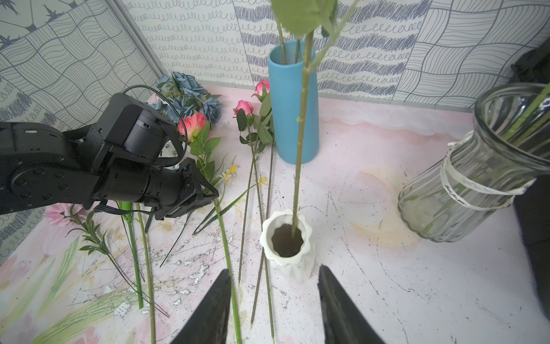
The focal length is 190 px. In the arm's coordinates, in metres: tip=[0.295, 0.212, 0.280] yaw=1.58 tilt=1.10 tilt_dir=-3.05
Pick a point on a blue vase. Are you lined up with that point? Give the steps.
Blue vase: pixel (293, 109)
Spot straight below the gripper: (298, 307)
Offset right in the picture ≈ 0.015 m (as if seen from straight overhead; perspective puts the point's pixel left of the landing spot)
Offset up in the picture ≈ 0.245 m
Picture right, in the arm's axes = (cos(yaw), sin(yaw)) = (cos(1.58), sin(1.58)) = (-0.009, 1.000)
Picture up, in the arm's axes = (-sin(yaw), cos(yaw)) = (-1.000, -0.009)
Move = offset right × picture right + offset up × picture up = 0.015 × (-0.009, 1.000) + 0.245 × (-1.000, -0.009) = (-0.245, 0.013) m
Target = tip + move = (0.295, 0.212) + (-0.245, 0.013) = (0.050, 0.225) m
Length of the move = √((-0.245)² + 0.013²) = 0.245 m
Lined up (within 0.02 m)? 0.245 ≥ 0.02, so no
